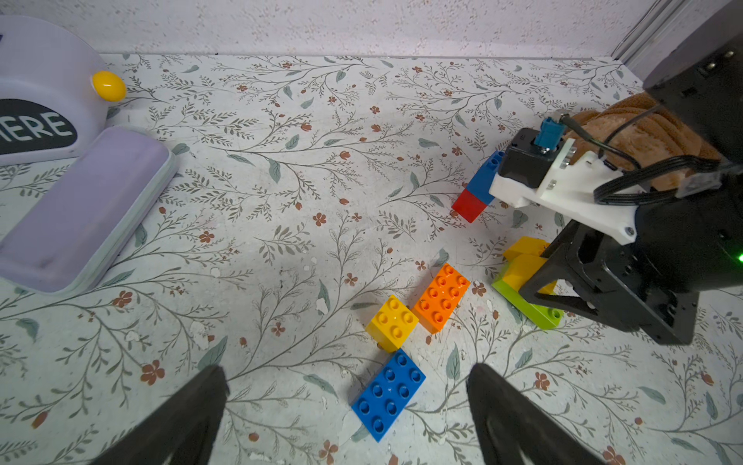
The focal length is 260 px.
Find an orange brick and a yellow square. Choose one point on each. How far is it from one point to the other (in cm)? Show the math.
Orange brick: at (442, 296), depth ≈ 26.2 cm
Yellow square: at (390, 326), depth ≈ 23.0 cm
Difference across the image ≈ 6.0 cm
Depth difference = 26.2 − 23.0 = 3.2 cm
Straight-line distance = √(difference across the image² + depth difference²) = √(6.0² + 3.2²) = 6.8 cm
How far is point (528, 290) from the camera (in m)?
0.251
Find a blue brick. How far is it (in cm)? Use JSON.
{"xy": [385, 398], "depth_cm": 21.9}
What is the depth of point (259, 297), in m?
0.262
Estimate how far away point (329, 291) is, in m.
0.271
